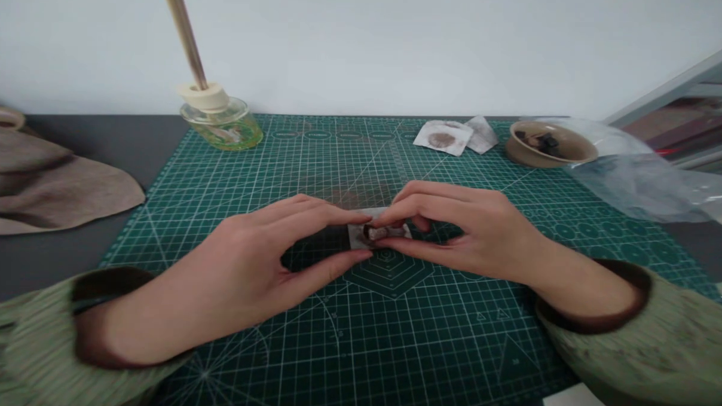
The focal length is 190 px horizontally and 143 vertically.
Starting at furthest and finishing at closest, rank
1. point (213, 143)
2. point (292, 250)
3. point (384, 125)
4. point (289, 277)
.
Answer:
point (384, 125), point (213, 143), point (292, 250), point (289, 277)

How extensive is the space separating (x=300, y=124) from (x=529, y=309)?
39.9 centimetres

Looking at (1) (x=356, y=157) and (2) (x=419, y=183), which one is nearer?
(2) (x=419, y=183)

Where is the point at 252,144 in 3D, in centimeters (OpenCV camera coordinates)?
(-14.7, -10.5, 25.0)

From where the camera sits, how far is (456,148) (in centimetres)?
27.7

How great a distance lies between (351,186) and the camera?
0.230m

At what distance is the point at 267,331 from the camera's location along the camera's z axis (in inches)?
5.71

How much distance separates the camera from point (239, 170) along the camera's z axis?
0.751 ft

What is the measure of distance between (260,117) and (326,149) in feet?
0.445

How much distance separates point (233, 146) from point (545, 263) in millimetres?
342

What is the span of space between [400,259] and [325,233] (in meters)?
0.082

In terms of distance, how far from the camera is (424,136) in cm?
28.2

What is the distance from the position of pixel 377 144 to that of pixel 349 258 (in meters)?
0.228

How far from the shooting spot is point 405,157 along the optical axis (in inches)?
10.58

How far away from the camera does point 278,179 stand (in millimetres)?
226

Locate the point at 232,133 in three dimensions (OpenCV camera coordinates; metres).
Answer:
(-0.153, -0.110, 0.220)

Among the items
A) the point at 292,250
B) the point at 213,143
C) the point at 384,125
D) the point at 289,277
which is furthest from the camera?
the point at 384,125

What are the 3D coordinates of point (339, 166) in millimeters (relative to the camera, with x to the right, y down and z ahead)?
(-28, -65, 248)

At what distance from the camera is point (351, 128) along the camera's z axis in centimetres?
29.6

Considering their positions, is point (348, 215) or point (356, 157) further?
point (356, 157)

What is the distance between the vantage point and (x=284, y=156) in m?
0.249

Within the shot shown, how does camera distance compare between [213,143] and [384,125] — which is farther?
[384,125]

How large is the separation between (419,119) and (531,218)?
0.268m
